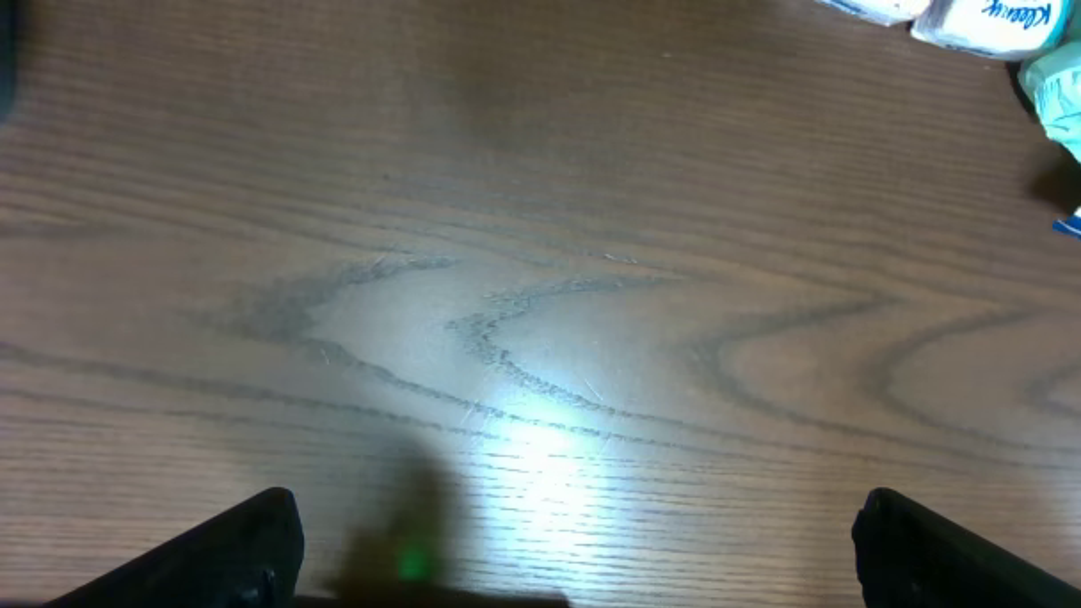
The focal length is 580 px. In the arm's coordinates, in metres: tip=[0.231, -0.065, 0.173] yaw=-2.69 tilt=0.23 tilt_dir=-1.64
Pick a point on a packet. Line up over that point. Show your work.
Packet: at (1005, 29)
Going straight down, the gripper lands at: (525, 295)
Offset right in the picture ~ 0.199 m
Offset up in the picture ~ 0.115 m
Picture right, in the arm's axes = (cos(yaw), sin(yaw)) = (cos(-2.69), sin(-2.69)) = (-0.900, -0.436)
Picture up, in the arm's axes = (-sin(yaw), cos(yaw)) = (0.436, -0.900)
Move = offset right * picture right + offset up * picture up = 0.199 * (-0.900, -0.436) + 0.115 * (0.436, -0.900) = (-0.129, -0.190) m
New position = tip + move = (0.231, -0.065) + (-0.129, -0.190) = (0.102, -0.255) m
Length of the move = sqrt((-0.129)**2 + (-0.190)**2) = 0.230 m
Lined up to begin with (within 0.02 m)? 0.230 >= 0.02, so no
